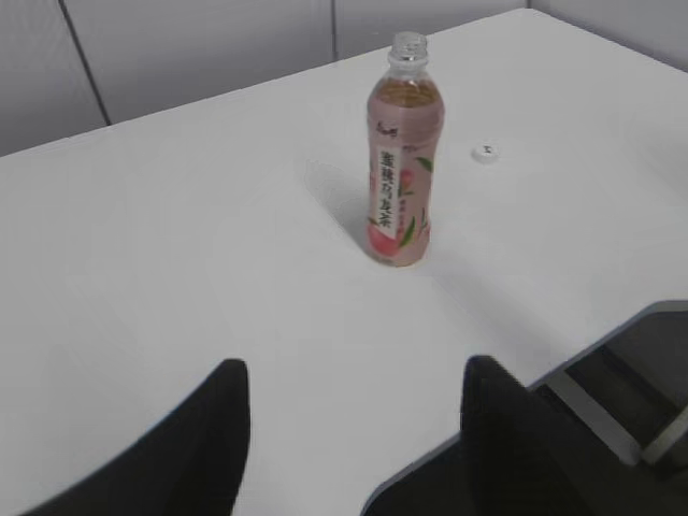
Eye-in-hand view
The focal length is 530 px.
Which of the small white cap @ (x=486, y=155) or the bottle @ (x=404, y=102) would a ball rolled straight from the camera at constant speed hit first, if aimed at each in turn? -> The bottle
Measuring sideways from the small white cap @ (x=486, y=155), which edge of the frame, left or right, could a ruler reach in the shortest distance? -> Right
